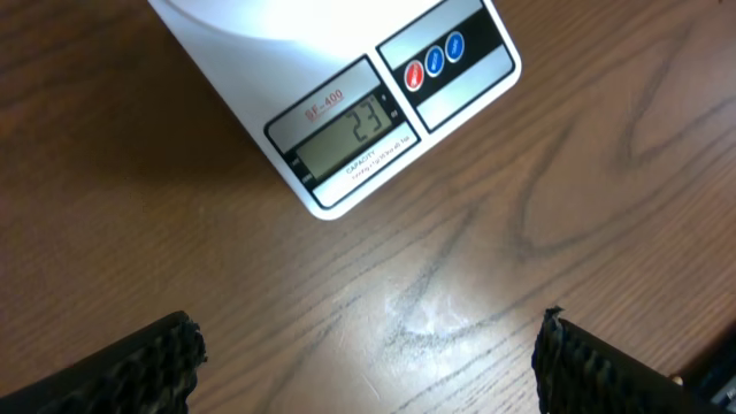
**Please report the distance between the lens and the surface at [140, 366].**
Roughly 7.6 centimetres

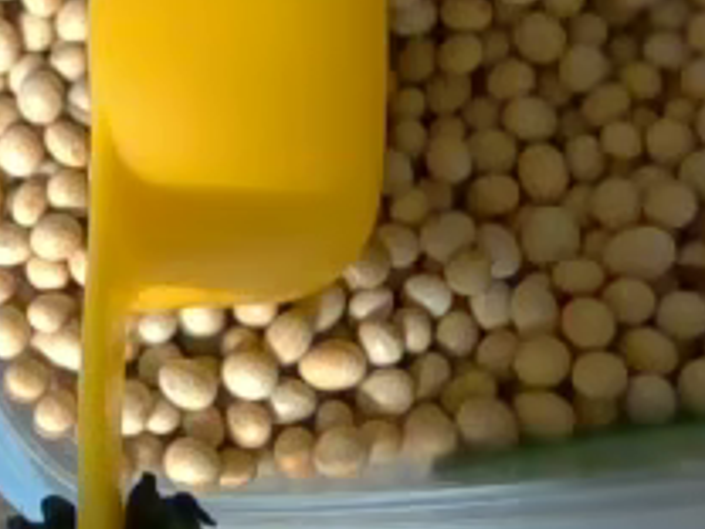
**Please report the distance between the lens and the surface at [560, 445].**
Roughly 14.5 centimetres

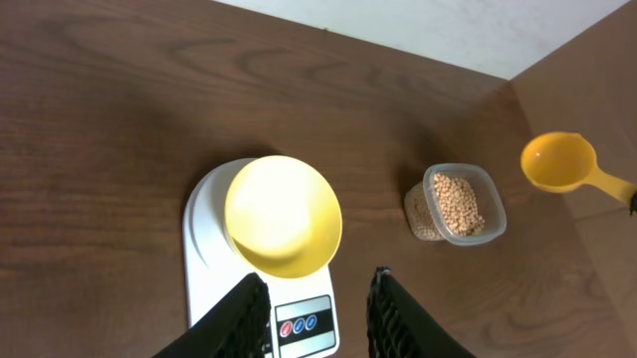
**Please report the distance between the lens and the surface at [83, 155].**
Roughly 30.4 centimetres

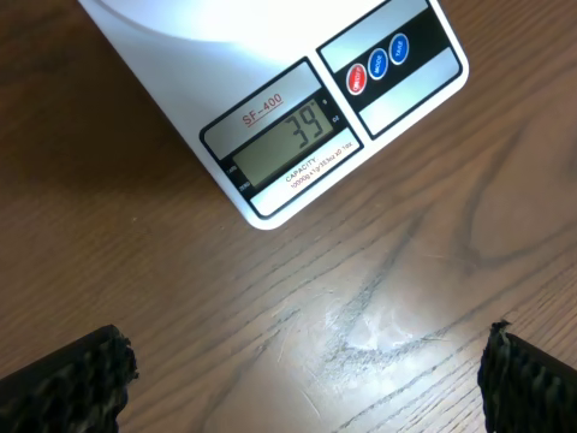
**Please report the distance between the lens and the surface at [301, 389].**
Roughly 22.7 centimetres

